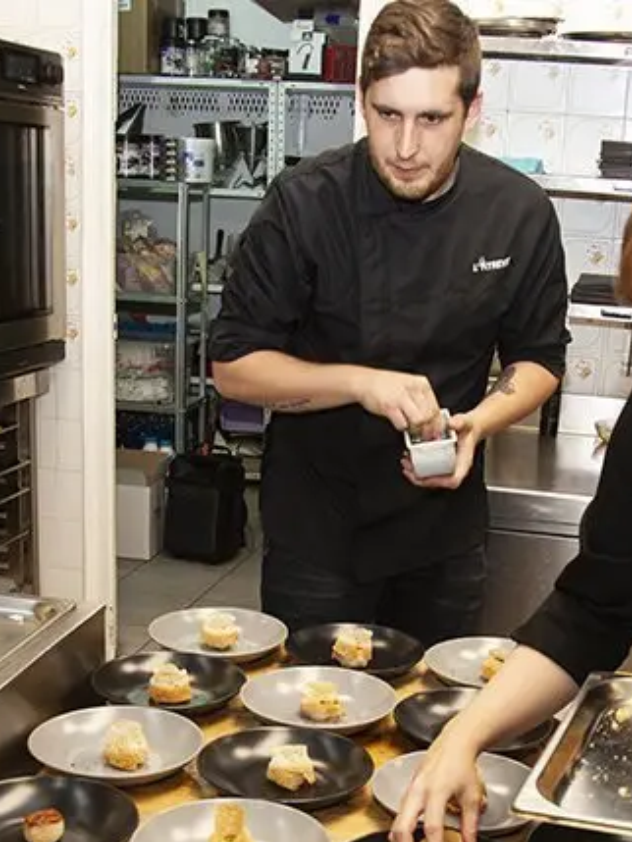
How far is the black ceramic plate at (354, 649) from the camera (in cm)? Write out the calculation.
Edges: (288, 636), (420, 662)
Actual size ≈ 21.8 cm
Size in the image = √((420 - 288)² + (662 - 636)²) = 135 px
Focal length ≈ 1300 px
Distance = focal length · actual size / size in the image = 1300 · 21.8 / 135 = 209.9 cm
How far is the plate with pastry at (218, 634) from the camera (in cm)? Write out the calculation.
Edges: (152, 620), (284, 643)
Actual size ≈ 21.6 cm
Size in the image = √((284 - 152)² + (643 - 620)²) = 134 px
Distance = focal length · actual size / size in the image = 1300 · 21.6 / 134 = 209.6 cm
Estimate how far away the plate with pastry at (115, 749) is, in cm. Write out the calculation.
Edges: (27, 744), (202, 744)
Actual size ≈ 23.1 cm
Size in the image = 202 - 27 = 175 px
Distance = focal length · actual size / size in the image = 1300 · 23.1 / 175 = 171.6 cm
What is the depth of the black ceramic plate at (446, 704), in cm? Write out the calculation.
Edges: (392, 715), (555, 727)
Actual size ≈ 23.4 cm
Size in the image = √((555 - 392)² + (727 - 715)²) = 163 px
Distance = focal length · actual size / size in the image = 1300 · 23.4 / 163 = 186.6 cm
